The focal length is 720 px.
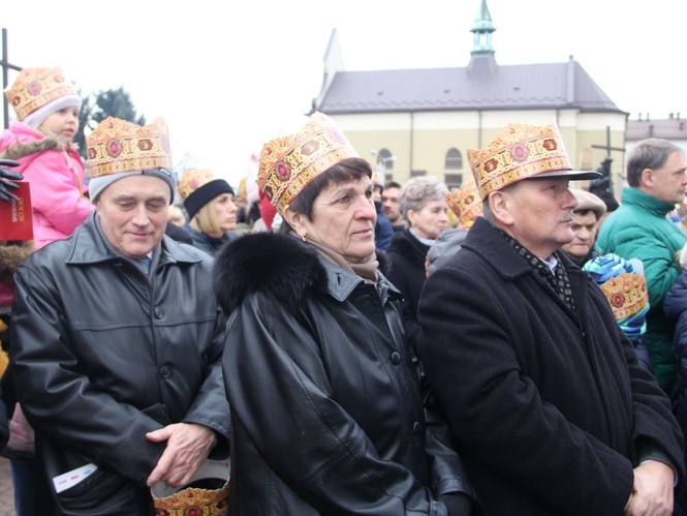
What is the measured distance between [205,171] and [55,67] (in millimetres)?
1712

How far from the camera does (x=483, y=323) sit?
251 centimetres

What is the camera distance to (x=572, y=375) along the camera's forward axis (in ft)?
8.44

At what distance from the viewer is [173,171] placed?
326cm

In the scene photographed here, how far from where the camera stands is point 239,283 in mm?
2357

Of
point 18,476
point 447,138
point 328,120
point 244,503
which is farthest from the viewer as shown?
point 447,138

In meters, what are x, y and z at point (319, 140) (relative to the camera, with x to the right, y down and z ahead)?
(-0.09, -0.44, 2.66)

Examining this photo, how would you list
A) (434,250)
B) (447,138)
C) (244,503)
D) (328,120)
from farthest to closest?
(447,138) → (434,250) → (328,120) → (244,503)

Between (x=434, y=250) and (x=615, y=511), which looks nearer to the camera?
(x=615, y=511)

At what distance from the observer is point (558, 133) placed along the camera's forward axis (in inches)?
114

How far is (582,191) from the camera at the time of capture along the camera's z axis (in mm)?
4715

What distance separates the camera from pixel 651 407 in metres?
2.84

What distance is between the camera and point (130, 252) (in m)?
2.95

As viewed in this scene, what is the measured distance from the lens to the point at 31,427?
3.01m

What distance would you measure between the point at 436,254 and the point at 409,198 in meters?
1.31

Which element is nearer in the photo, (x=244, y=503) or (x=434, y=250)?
(x=244, y=503)

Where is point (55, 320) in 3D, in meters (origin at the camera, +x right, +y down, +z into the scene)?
(-1.10, 0.24, 2.72)

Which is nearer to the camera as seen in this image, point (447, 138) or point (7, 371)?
point (7, 371)

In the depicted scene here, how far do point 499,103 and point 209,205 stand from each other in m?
54.5

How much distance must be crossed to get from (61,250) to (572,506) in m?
2.16

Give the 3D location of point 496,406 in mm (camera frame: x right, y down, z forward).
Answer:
(517, 503, 2432)

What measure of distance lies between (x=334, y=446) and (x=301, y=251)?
0.65 metres

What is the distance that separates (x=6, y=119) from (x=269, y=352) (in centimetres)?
533
